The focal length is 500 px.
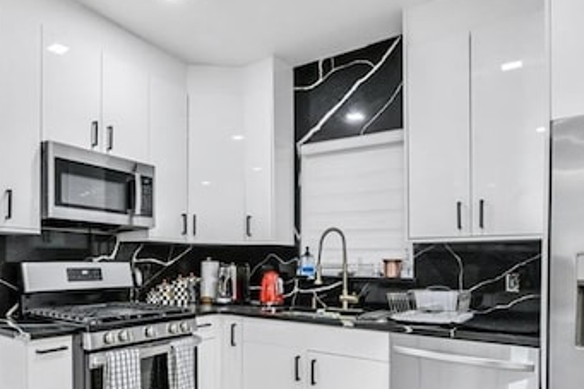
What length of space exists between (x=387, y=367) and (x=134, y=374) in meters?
1.26

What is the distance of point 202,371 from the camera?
2914 millimetres

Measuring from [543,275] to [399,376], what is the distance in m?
0.79

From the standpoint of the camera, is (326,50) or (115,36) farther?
(326,50)

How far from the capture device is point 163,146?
3.26m

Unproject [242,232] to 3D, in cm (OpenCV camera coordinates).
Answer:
(-36, 27, 346)

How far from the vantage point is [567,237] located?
206 cm

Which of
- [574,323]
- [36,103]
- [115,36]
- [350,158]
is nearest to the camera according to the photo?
[574,323]

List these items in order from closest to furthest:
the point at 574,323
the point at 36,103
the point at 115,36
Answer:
the point at 574,323 < the point at 36,103 < the point at 115,36

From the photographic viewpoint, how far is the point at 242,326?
302 cm

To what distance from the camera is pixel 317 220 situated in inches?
142

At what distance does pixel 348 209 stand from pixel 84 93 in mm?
1846

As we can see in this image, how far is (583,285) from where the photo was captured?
2007mm

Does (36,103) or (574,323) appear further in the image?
(36,103)

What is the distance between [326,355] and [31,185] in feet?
5.89

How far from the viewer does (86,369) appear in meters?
2.08

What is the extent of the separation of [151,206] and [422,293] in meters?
1.70

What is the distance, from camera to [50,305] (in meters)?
2.64

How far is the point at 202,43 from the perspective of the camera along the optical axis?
10.9 feet

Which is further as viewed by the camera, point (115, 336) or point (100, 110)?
point (100, 110)

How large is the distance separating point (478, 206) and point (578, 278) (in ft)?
2.39

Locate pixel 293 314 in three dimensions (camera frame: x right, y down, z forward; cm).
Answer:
(0, 70, 287)

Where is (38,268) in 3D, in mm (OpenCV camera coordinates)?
(-1417, 406, 2562)
